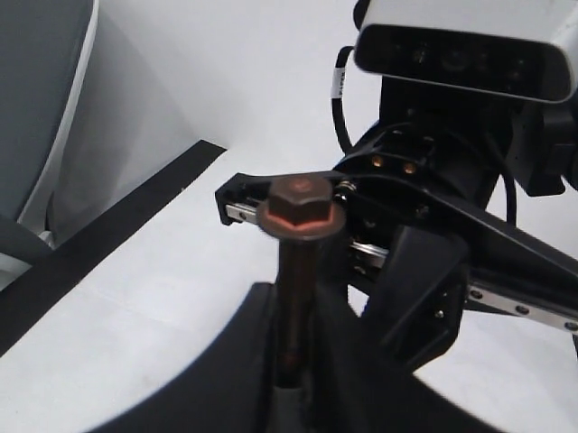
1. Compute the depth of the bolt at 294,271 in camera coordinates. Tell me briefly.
Maybe 91 millimeters.
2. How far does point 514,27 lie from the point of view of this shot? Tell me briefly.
Looks like 130 millimeters.
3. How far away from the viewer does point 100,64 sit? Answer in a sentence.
Its depth is about 758 millimeters.
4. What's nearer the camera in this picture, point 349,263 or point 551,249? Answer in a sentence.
Point 551,249 is closer to the camera.
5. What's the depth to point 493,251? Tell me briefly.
Roughly 145 millimeters from the viewpoint.
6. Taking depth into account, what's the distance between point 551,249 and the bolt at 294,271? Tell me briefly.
Straight line: 97 millimeters.
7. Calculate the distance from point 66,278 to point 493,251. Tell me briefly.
Estimated: 453 millimeters.
